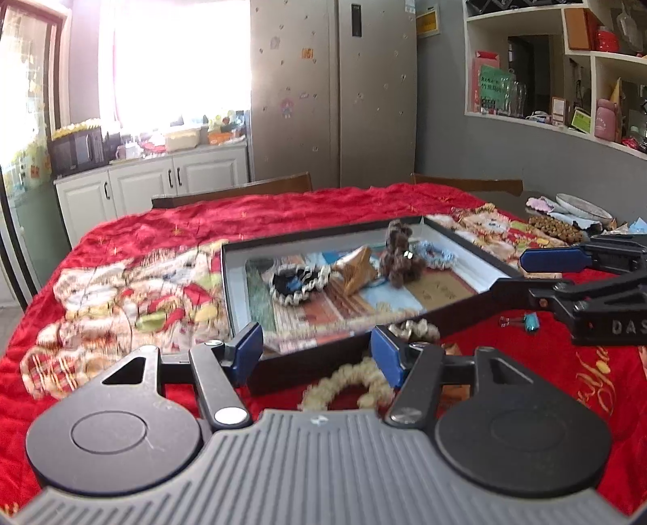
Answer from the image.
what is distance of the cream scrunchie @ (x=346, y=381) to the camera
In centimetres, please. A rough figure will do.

Approximately 21 cm.

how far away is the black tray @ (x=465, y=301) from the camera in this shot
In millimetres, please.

It's about 260 mm away.

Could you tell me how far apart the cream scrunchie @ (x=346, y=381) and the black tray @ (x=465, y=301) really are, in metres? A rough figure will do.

About 0.14 m.

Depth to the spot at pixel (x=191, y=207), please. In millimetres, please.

That's 600 mm.

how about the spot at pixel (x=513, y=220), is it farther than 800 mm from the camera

no

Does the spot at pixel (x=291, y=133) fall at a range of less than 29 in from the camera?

no

